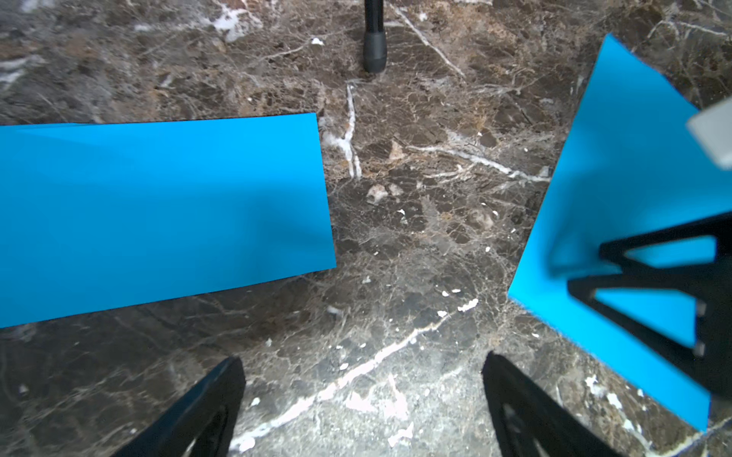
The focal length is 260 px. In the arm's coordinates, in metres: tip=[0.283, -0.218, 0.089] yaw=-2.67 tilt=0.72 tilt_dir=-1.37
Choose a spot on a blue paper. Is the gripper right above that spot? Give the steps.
Blue paper: at (156, 211)
Spot straight below the gripper: (333, 330)
Error right in the image ≈ -0.110 m
Error up in the image ≈ 0.068 m
Image right, in the arm's axes = (cos(yaw), sin(yaw)) = (cos(-2.67), sin(-2.67)) = (-0.891, -0.454)
Image up, in the arm's axes = (-sin(yaw), cos(yaw)) = (0.454, -0.891)
Move = error right × image right + error up × image up = -0.110 × (-0.891, -0.454) + 0.068 × (0.454, -0.891) = (0.129, -0.011) m
Goal = tip + move = (0.283, -0.218) + (0.129, -0.011) = (0.412, -0.229) m
Length of the move = √(0.129² + (-0.011)²) = 0.129 m
Lined up (within 0.02 m)? 0.129 ≥ 0.02, so no
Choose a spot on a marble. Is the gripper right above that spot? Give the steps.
Marble: at (443, 135)
Spot straight below the gripper: (333, 330)
Error right in the image ≈ 0.089 m
Error up in the image ≈ 0.140 m
Image right, in the arm's axes = (cos(yaw), sin(yaw)) = (cos(-2.67), sin(-2.67)) = (-0.891, -0.454)
Image up, in the arm's axes = (-sin(yaw), cos(yaw)) = (0.454, -0.891)
Move = error right × image right + error up × image up = 0.089 × (-0.891, -0.454) + 0.140 × (0.454, -0.891) = (-0.016, -0.165) m
Goal = tip + move = (0.283, -0.218) + (-0.016, -0.165) = (0.267, -0.383) m
Length of the move = √((-0.016)² + (-0.165)²) = 0.166 m
Lined up (within 0.02 m)? 0.166 ≥ 0.02, so no
